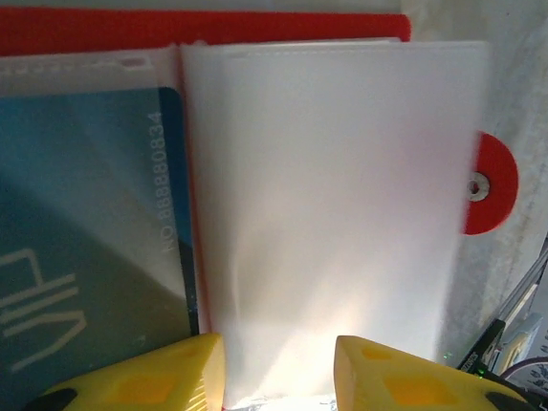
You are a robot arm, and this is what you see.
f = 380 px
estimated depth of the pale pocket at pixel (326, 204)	9.7 cm.
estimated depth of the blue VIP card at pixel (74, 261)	6.3 cm.
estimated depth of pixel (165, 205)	7.1 cm.
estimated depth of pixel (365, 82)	9.0 cm.
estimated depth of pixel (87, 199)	6.1 cm.
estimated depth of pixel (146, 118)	6.4 cm.
